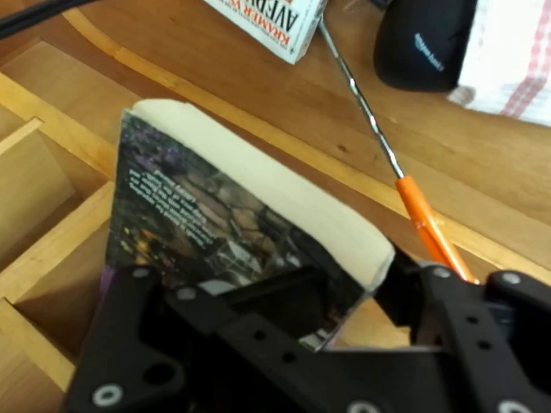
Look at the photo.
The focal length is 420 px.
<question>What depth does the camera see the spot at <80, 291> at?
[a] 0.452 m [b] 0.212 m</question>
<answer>b</answer>
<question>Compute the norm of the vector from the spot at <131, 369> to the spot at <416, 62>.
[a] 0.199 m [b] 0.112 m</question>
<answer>a</answer>
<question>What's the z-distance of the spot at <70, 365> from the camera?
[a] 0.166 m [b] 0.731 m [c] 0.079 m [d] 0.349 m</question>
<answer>a</answer>
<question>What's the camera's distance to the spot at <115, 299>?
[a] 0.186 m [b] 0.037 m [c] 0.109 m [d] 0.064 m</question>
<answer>c</answer>
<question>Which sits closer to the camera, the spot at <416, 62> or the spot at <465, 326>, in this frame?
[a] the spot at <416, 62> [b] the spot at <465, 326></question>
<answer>b</answer>
